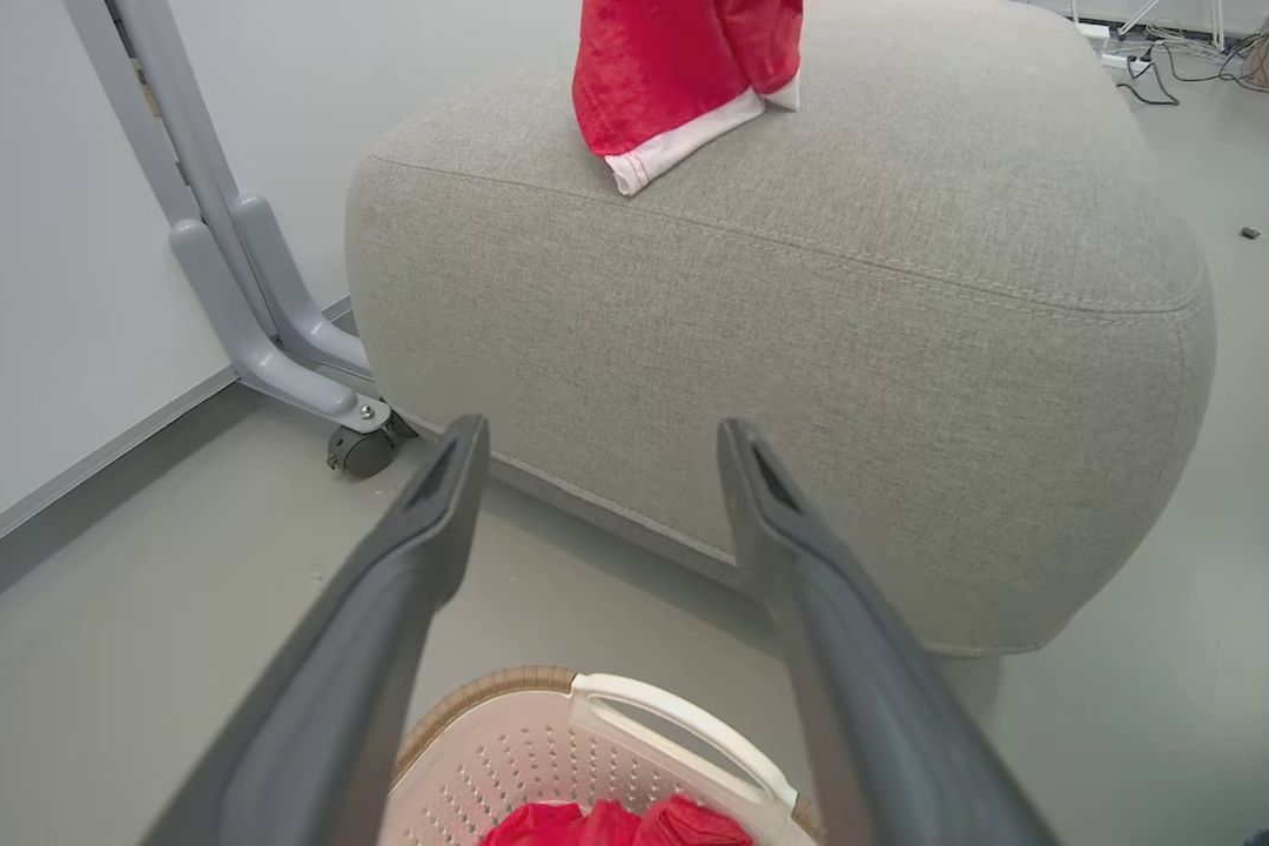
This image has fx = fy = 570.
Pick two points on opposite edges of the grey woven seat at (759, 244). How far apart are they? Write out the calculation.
Physical size ≈ 50.5 cm
Edges: (419, 117), (1205, 411)
Size in pixels = √((1205 − 419)² + (411 − 117)²) = 839 px
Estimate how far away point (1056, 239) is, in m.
0.26
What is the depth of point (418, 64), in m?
0.74
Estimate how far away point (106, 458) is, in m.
0.56
